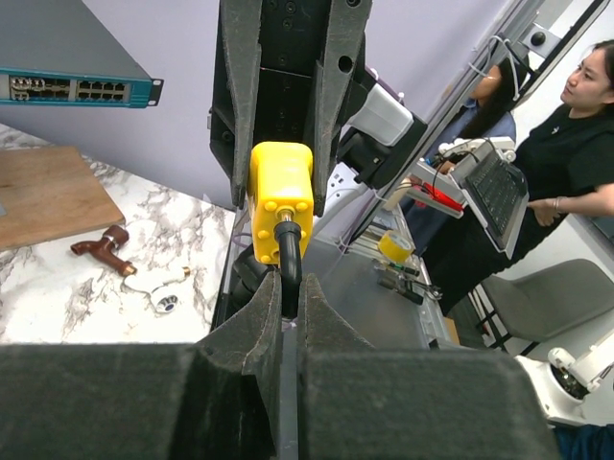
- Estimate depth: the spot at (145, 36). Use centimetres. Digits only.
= 67.7
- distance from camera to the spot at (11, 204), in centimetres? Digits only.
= 61.9
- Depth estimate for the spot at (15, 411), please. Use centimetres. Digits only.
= 3.2
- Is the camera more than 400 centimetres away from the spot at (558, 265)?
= No.
